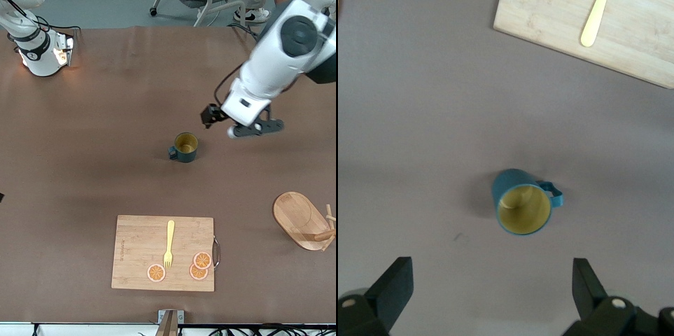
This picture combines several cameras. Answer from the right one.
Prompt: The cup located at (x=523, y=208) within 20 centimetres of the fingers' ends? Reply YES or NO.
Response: NO

